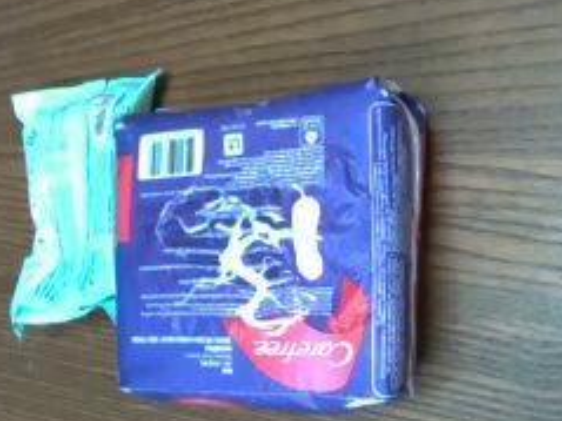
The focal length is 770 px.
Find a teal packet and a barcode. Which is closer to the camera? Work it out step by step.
Teal packet: pixel (67, 116), depth ≈ 37.5 cm
Barcode: pixel (172, 151), depth ≈ 31.1 cm
Comparison: 31.1 < 37.5
Closer: barcode
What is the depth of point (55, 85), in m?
0.415
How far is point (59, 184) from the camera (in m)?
0.372
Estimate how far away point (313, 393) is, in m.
0.281
